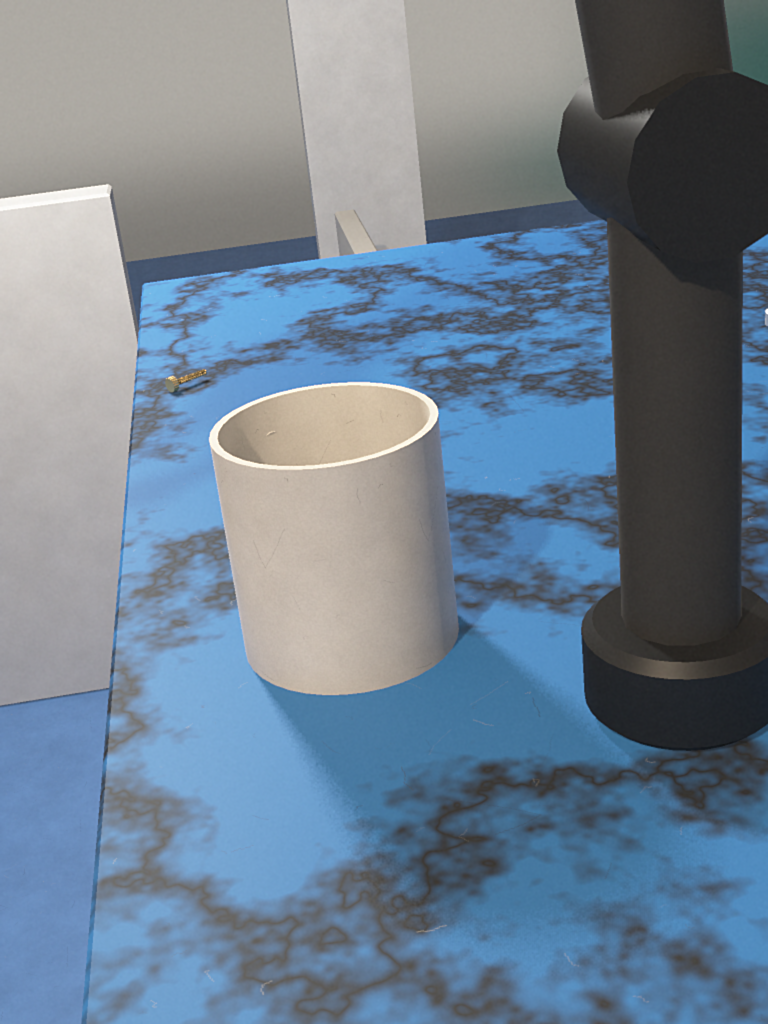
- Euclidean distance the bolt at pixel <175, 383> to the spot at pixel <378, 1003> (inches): 21.1
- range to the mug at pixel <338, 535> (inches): 19.4
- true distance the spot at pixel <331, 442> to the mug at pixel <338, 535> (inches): 3.3
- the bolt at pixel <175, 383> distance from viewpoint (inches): 33.5
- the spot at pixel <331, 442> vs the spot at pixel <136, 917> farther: spot at pixel <331, 442>
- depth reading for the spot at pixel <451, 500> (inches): 26.3
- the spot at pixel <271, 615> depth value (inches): 20.3
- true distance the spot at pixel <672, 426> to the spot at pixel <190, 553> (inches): 11.3
